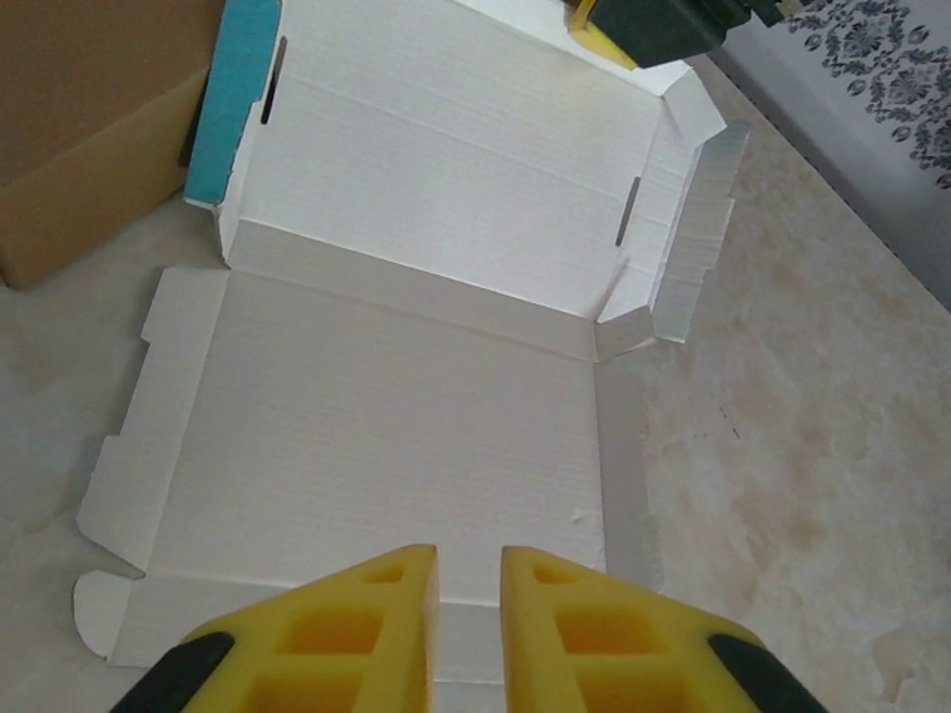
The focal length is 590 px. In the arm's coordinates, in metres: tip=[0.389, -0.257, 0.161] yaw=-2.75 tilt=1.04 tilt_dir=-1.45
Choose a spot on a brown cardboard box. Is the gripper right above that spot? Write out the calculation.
Brown cardboard box: pixel (104, 75)
Spot straight below the gripper: (302, 640)
Offset right in the picture ≈ -0.110 m
Offset up in the picture ≈ 0.181 m
Picture right, in the arm's axes = (cos(yaw), sin(yaw)) = (cos(-2.75), sin(-2.75)) = (-0.924, -0.382)
Picture up, in the arm's axes = (-sin(yaw), cos(yaw)) = (0.382, -0.924)
Move = offset right × picture right + offset up × picture up = -0.110 × (-0.924, -0.382) + 0.181 × (0.382, -0.924) = (0.171, -0.125) m
New position = tip + move = (0.389, -0.257) + (0.171, -0.125) = (0.560, -0.382) m
Distance to move = √(0.171² + (-0.125)²) = 0.212 m
Lined up (within 0.02 m)? 0.212 ≥ 0.02, so no
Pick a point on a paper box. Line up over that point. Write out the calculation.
Paper box: pixel (467, 211)
Spot straight below the gripper: (302, 640)
Offset right in the picture ≈ 0.049 m
Offset up in the picture ≈ 0.199 m
Picture right, in the arm's axes = (cos(yaw), sin(yaw)) = (cos(-2.75), sin(-2.75)) = (-0.924, -0.382)
Picture up, in the arm's axes = (-sin(yaw), cos(yaw)) = (0.382, -0.924)
Move = offset right × picture right + offset up × picture up = 0.049 × (-0.924, -0.382) + 0.199 × (0.382, -0.924) = (0.031, -0.203) m
New position = tip + move = (0.389, -0.257) + (0.031, -0.203) = (0.420, -0.460) m
Distance to move = √(0.031² + (-0.203)²) = 0.205 m
Lined up already (within 0.02 m)? 0.205 ≥ 0.02, so no
